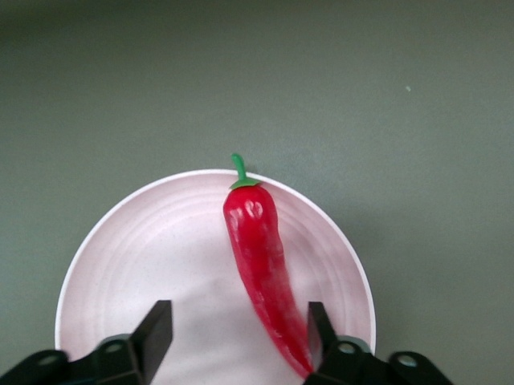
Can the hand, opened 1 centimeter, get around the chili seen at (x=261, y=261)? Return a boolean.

False

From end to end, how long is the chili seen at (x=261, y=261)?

Approx. 13.9 centimeters.

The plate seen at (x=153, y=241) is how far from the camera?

Approx. 21.4 centimeters.

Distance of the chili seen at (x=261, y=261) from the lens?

Approx. 18.9 centimeters.

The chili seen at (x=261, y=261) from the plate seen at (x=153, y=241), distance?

Approx. 7.9 centimeters.

